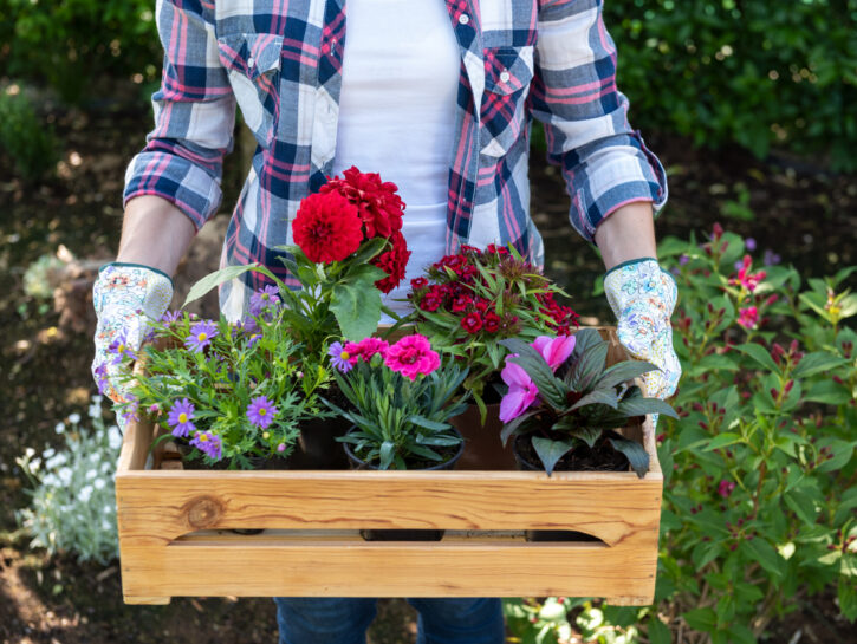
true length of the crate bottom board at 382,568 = 0.5 m
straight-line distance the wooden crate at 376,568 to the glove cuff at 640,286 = 0.4 m
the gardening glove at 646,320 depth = 1.4 m
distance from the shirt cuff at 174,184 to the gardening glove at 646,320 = 0.5 m
